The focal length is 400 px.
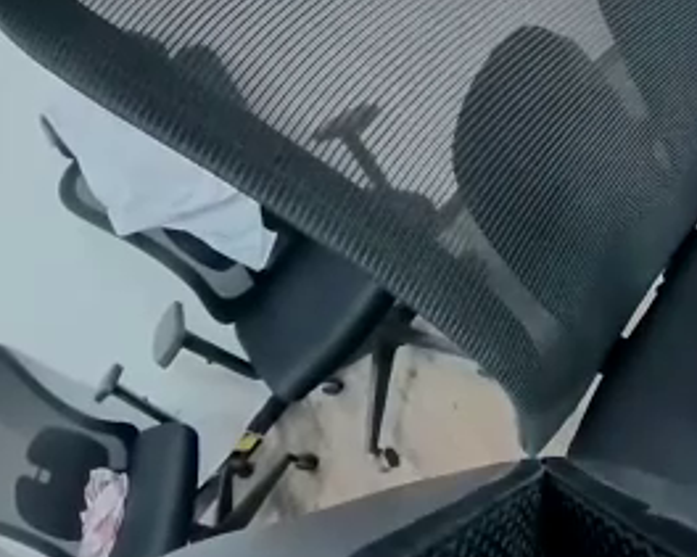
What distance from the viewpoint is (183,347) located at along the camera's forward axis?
0.820 meters

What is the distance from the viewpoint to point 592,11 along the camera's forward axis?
0.203 m

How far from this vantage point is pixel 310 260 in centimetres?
101.5

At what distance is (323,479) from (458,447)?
48.9 centimetres

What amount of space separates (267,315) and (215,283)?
20.5 centimetres

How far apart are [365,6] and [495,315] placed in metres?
0.189

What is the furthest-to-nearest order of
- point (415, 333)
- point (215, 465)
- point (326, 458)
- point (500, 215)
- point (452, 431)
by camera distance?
point (215, 465) > point (326, 458) > point (415, 333) > point (452, 431) > point (500, 215)

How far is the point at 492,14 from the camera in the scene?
20.1 cm

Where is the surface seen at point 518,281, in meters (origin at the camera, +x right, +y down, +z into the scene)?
(0.101, 0.002, 0.228)

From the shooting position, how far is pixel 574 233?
232 millimetres

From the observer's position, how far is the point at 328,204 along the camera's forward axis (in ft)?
0.677

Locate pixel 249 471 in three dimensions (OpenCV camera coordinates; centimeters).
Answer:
(-39.8, 68.9, 150.4)

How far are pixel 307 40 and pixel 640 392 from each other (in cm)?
37.2

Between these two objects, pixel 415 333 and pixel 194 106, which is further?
pixel 415 333

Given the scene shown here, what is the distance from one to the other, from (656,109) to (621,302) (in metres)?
0.159

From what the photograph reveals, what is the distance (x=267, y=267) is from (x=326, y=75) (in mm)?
972

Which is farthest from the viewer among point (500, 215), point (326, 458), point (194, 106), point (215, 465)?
point (215, 465)

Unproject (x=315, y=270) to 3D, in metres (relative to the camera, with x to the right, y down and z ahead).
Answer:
(-0.075, -0.018, 0.969)

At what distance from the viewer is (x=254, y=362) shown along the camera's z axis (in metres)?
0.911

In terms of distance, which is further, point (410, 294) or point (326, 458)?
point (326, 458)

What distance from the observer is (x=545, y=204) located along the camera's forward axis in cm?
22.5

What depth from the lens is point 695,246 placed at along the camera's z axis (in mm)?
318
